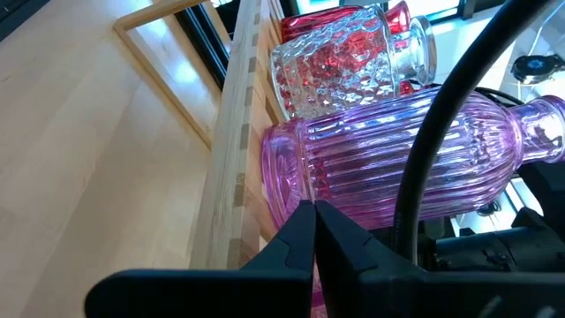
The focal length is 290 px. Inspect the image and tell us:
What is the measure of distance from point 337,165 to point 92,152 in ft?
0.712

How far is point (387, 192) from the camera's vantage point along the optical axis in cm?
12.7

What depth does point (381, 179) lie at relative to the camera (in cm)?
12.6

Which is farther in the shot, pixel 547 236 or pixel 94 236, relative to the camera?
pixel 547 236

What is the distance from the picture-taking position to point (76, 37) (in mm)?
245

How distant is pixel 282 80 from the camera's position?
0.611 ft

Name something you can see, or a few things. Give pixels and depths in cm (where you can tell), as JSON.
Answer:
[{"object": "clear dimpled vase", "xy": [340, 65]}, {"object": "ribbed pink vase", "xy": [387, 168], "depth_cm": 12.5}]

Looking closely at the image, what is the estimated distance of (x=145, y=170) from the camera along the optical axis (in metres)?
0.295

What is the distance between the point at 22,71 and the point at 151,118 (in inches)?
5.05

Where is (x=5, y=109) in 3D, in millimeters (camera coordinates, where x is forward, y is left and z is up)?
(182, 180, 33)

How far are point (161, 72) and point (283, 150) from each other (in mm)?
288

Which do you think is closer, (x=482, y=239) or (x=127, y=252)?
(x=127, y=252)

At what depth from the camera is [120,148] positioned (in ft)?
0.883

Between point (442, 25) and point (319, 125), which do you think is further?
point (442, 25)

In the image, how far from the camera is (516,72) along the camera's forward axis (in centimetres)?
290.7

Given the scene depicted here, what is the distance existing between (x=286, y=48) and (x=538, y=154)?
150 millimetres

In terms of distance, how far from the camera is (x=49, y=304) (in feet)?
0.608

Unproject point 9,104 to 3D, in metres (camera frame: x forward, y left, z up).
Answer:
(0.185, 0.181, 0.037)
